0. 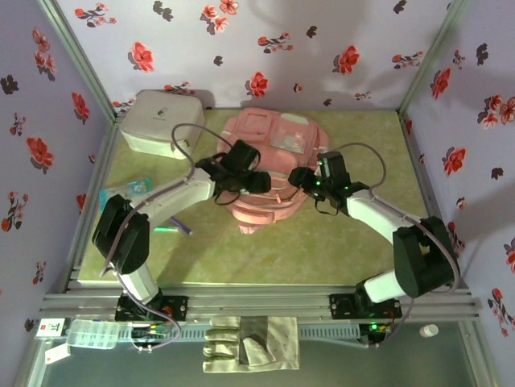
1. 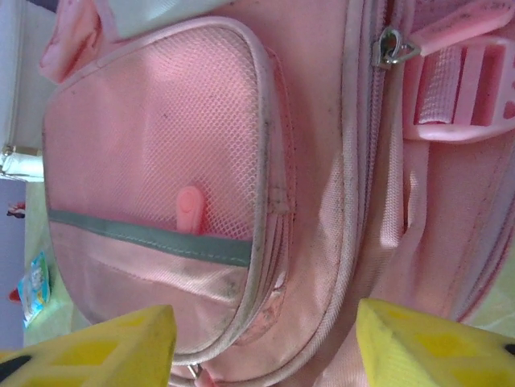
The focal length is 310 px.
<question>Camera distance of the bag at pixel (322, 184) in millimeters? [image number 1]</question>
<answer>It's 113 millimetres away.</answer>
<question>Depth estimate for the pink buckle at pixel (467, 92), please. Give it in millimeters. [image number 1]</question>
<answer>Looks like 99 millimetres.</answer>
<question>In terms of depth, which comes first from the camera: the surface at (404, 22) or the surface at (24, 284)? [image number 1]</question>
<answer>the surface at (404, 22)</answer>
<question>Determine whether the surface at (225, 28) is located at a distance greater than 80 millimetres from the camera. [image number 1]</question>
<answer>Yes.</answer>
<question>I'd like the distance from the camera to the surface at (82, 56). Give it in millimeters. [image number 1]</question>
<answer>202 millimetres or so.</answer>
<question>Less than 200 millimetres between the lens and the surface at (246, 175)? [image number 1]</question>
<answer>Yes.</answer>
